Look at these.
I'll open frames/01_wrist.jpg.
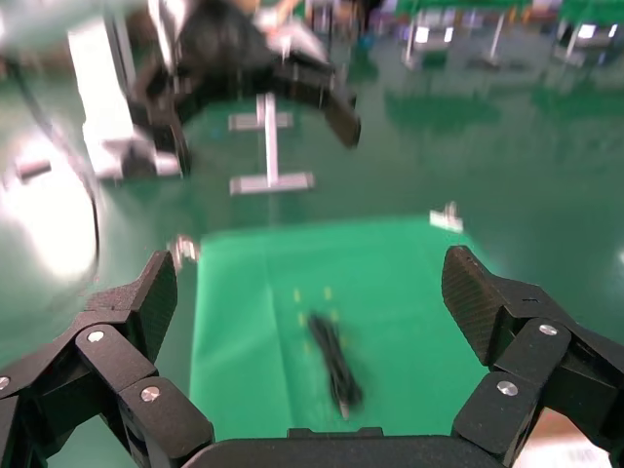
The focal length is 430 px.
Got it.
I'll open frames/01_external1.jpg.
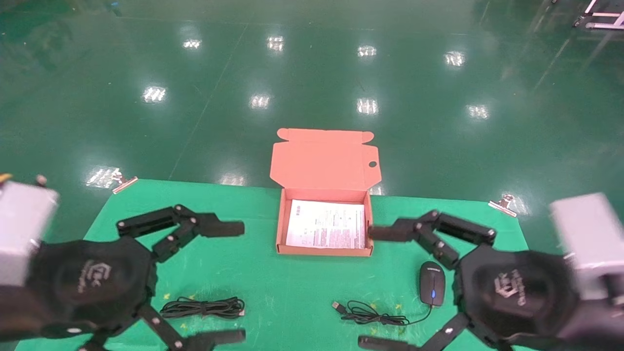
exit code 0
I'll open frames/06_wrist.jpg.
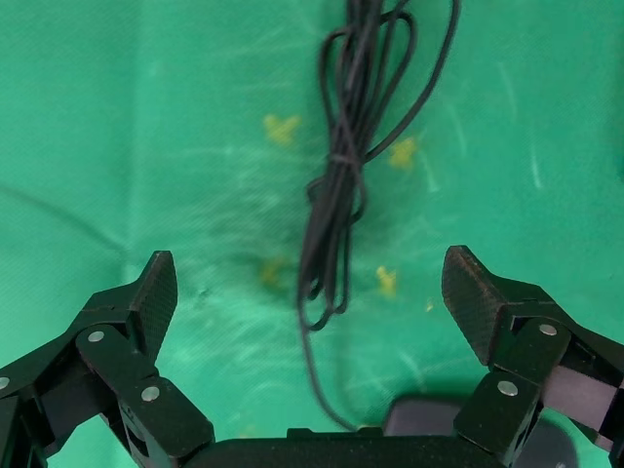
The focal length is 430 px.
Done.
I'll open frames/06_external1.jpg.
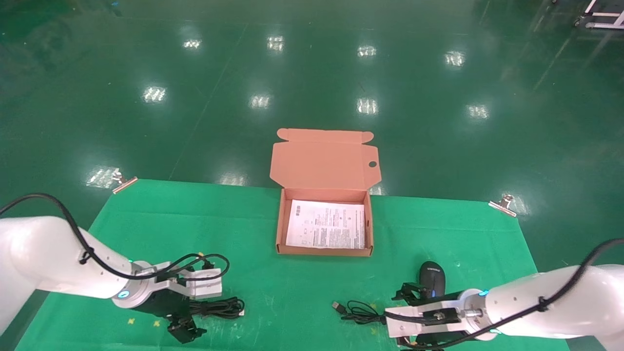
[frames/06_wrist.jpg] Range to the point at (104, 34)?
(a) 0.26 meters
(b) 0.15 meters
(b)
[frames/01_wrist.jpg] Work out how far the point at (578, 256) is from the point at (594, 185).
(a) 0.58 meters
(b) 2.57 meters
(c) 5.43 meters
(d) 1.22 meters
(a)
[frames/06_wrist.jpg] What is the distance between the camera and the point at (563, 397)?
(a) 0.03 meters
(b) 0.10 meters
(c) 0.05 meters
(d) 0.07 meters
(b)
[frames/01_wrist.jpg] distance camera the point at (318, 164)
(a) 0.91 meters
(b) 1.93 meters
(b)
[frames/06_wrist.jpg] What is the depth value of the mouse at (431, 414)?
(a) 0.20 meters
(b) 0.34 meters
(a)
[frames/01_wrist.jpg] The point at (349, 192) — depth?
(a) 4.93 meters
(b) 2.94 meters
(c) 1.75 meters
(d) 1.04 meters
(c)
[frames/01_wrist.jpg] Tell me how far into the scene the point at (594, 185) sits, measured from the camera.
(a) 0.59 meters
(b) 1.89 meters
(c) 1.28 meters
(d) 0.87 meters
(b)
